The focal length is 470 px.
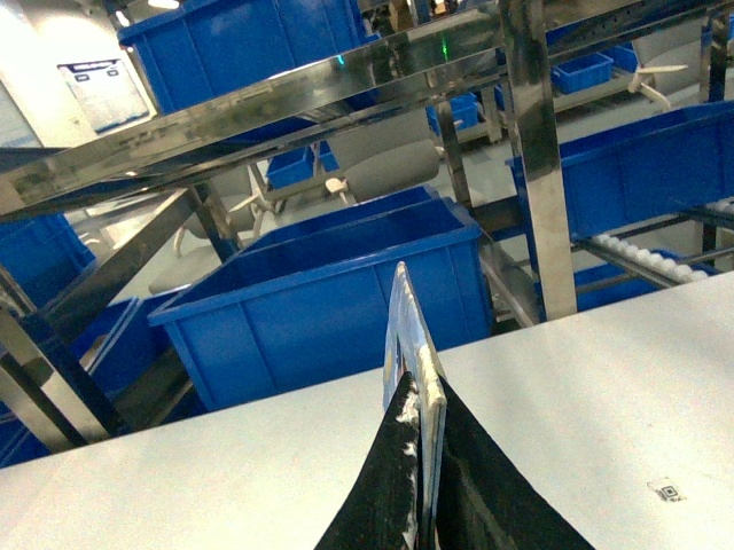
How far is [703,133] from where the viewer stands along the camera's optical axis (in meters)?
0.881

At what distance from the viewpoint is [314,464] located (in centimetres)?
48.4

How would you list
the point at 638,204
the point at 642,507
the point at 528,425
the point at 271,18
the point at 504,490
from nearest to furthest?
the point at 504,490, the point at 642,507, the point at 528,425, the point at 271,18, the point at 638,204

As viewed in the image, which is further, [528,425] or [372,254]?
[372,254]

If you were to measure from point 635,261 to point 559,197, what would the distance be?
1.323 feet

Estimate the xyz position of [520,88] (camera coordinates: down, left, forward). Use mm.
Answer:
(-185, -134, 429)

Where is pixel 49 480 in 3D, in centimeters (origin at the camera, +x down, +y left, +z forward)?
(25.3, 42.2, 59.4)

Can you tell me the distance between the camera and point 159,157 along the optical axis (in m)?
0.483

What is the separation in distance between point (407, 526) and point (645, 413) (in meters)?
0.437

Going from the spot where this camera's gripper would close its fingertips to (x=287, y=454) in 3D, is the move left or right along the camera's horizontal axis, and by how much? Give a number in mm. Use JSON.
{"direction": "left", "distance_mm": 107}

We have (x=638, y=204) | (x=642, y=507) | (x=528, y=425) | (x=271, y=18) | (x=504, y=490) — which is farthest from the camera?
(x=638, y=204)

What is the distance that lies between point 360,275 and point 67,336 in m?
0.446

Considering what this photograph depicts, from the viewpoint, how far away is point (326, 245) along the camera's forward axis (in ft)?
3.165

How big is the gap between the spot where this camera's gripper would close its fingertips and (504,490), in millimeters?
36

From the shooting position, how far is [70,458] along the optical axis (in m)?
0.619

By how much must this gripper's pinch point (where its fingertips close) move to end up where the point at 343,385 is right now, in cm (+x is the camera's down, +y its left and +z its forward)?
(10.1, 5.0, 47.3)

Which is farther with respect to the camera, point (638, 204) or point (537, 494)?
point (638, 204)

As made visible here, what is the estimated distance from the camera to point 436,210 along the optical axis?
0.940 meters

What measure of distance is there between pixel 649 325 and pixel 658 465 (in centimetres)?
18.6

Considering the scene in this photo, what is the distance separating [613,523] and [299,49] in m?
0.678

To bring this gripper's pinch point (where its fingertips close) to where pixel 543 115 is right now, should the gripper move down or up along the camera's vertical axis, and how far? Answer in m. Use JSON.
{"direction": "up", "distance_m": 0.188}

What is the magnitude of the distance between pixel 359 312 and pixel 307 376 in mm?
126

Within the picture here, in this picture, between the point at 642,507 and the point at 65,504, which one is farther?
the point at 65,504

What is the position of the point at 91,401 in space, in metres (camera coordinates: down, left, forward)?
(0.159, 0.391, 0.630)

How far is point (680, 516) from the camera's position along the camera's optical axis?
13.18 inches

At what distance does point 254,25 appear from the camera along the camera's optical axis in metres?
0.655

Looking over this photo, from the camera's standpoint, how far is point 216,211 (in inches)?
47.85
